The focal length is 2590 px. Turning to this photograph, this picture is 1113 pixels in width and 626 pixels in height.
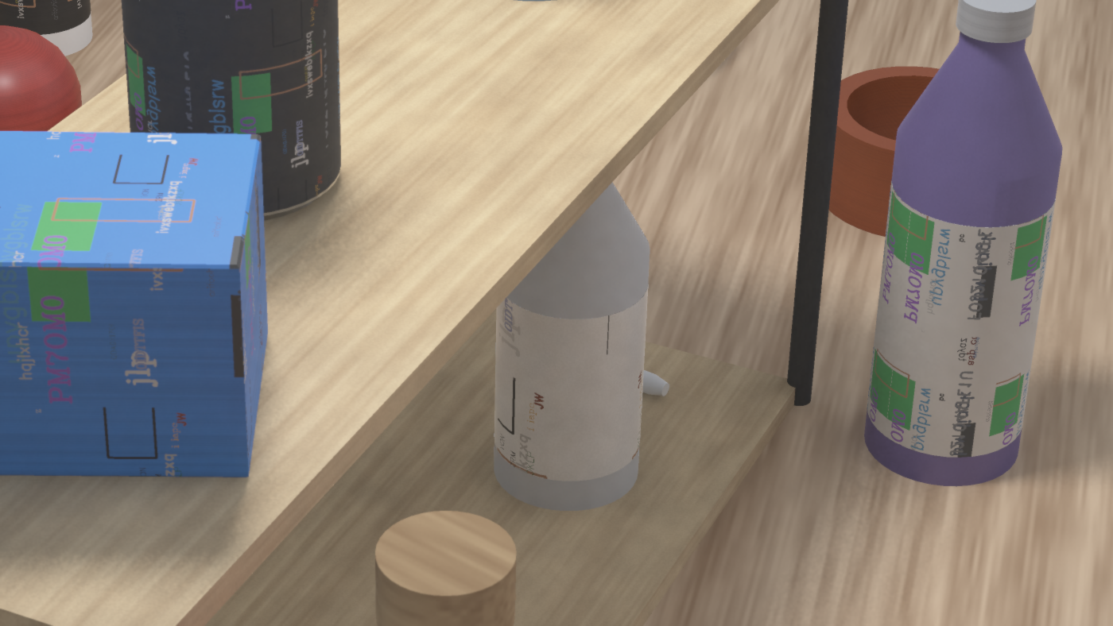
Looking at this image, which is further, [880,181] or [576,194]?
[880,181]

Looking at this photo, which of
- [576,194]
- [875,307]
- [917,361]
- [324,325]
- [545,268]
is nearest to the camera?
[324,325]

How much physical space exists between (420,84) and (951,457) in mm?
323

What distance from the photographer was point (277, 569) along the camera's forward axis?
3.349 ft

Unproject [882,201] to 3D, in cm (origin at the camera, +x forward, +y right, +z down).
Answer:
(126.9, 16.0, -5.5)

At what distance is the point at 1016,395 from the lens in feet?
3.56

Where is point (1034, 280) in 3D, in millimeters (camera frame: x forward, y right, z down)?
(1058, 195, -13)

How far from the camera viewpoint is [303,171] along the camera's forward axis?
802 mm

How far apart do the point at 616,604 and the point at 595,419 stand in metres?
0.08

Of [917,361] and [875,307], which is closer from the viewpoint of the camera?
[917,361]

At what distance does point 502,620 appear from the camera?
0.55 meters

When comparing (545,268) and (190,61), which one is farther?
(545,268)

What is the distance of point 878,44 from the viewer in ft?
4.80

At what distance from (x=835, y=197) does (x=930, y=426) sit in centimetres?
23.2

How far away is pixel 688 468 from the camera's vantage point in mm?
1088

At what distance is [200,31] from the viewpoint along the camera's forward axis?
76.7 cm

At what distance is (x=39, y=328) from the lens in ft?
2.17

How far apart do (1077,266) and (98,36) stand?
0.56 metres

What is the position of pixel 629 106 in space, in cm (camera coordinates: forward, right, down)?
(88.1, 2.5, -7.0)

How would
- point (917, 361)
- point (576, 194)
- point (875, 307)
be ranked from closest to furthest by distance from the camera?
1. point (576, 194)
2. point (917, 361)
3. point (875, 307)

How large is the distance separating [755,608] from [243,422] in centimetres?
38.9

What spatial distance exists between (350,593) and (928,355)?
0.26 meters

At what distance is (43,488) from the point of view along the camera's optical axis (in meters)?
0.68
